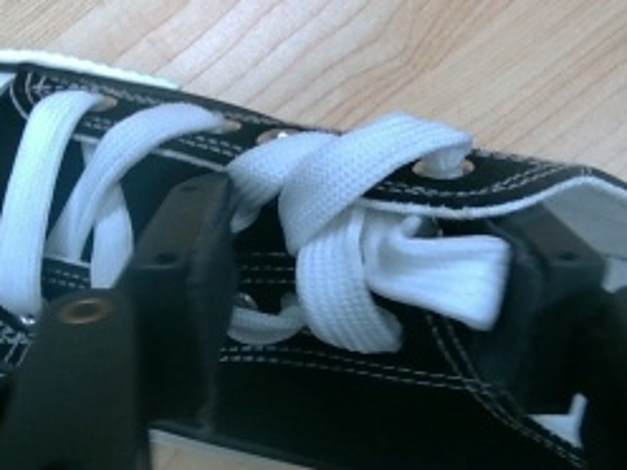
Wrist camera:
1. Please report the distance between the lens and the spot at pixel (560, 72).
17.1 cm
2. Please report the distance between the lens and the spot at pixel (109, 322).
7.2 cm
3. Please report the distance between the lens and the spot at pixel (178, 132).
12.0 cm
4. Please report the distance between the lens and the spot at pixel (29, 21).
17.4 cm
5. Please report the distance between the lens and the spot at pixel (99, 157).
11.9 cm
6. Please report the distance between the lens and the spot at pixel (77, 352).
6.7 cm
